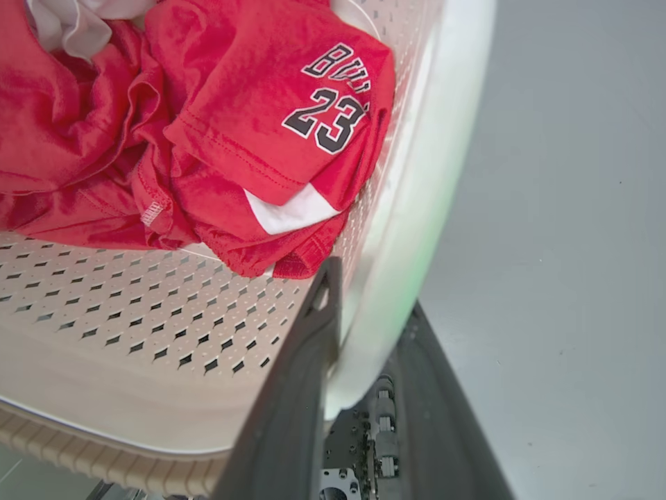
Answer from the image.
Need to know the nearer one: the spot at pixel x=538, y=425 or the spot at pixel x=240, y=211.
The spot at pixel x=240, y=211
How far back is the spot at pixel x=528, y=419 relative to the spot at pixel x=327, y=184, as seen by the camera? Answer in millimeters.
246 millimeters
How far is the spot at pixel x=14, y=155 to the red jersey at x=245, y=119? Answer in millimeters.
119 millimeters
